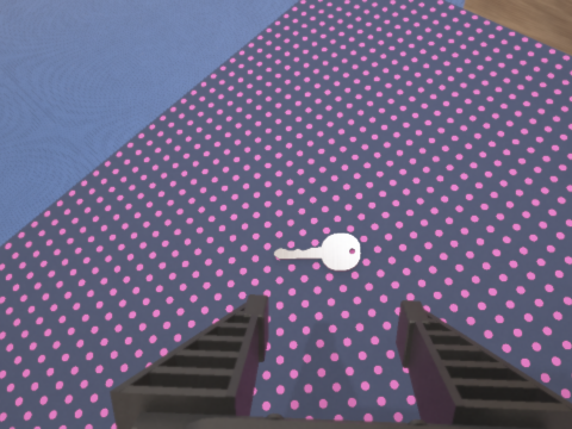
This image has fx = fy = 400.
Question: Which is farther from the spot the photo was taken from, the spot at pixel (x=312, y=403) or the key located at (x=329, y=253)?
Answer: The farther one is the key located at (x=329, y=253).

Question: Depth order question: does the spot at pixel (x=56, y=76) come after the spot at pixel (x=187, y=328) going away from the camera?
Answer: Yes

Question: Estimate depth: the spot at pixel (x=364, y=228).
Answer: That's 235 mm.

Question: Give the depth of the spot at pixel (x=178, y=142) relative to the camera.
Answer: 286 mm from the camera.

Question: Depth reading at the spot at pixel (x=316, y=151)?
Answer: 264 mm.

Question: how far the key located at (x=329, y=253) from the spot at pixel (x=219, y=11)
Answer: That's roughly 1346 mm.

Question: Estimate how far the spot at pixel (x=178, y=142) lies from the spot at pixel (x=312, y=403) in the physical scene.
Answer: They're about 193 mm apart.

